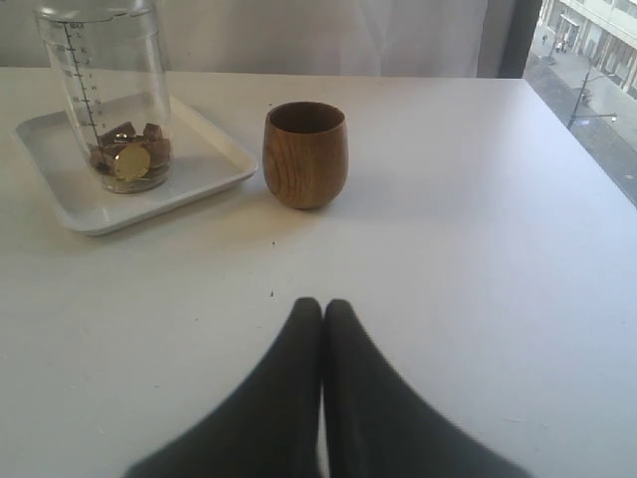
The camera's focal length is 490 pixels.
Measured from the camera, the spot at pixel 536,447 is 27.6 cm away.
The 3D distance between the spot at pixel 460,347 and the spot at pixel 41,457 comes to 25.9 cm.
The z-distance from the camera to the tray near 200,174 is 51.8 cm.
In this photo, of the spot at pixel 74,399 and the measuring cup near 110,100, the more distant one is the measuring cup near 110,100.
The camera's distance to the spot at pixel 41,457 comes out to 26.7 cm.
Of the two, the spot at pixel 460,347 and the wooden cup near 306,153, the farther is the wooden cup near 306,153.
The nearer to the camera, of the spot at pixel 110,57 and the spot at pixel 24,451, is the spot at pixel 24,451.
